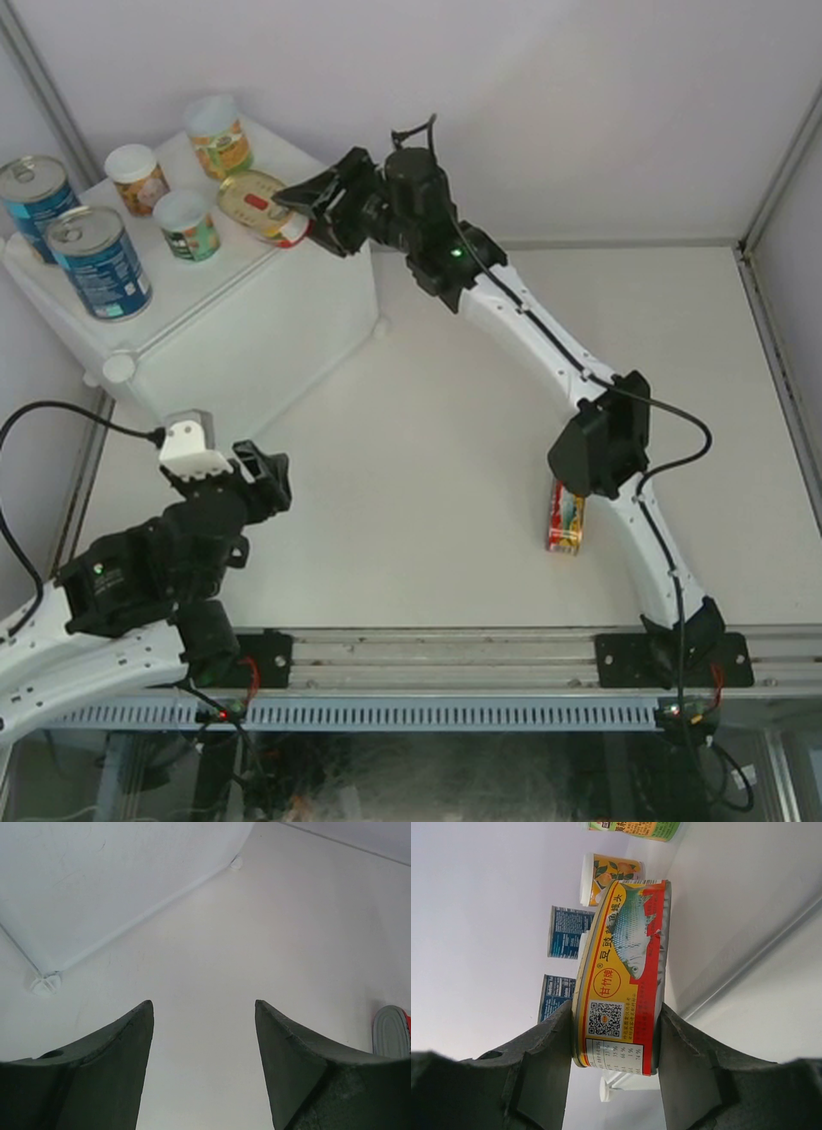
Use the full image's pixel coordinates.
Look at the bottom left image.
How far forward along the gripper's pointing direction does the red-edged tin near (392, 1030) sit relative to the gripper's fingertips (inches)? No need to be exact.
roughly 4 inches

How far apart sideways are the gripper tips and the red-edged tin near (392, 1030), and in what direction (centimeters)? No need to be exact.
32 centimeters to the right

